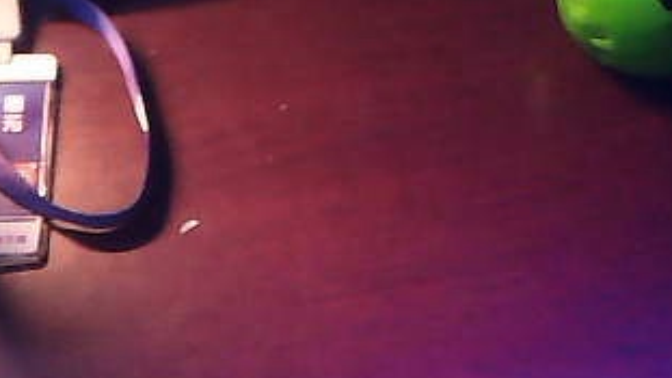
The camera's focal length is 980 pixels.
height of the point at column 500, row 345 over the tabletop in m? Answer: 0.000 meters
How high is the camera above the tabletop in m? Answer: 0.377 meters
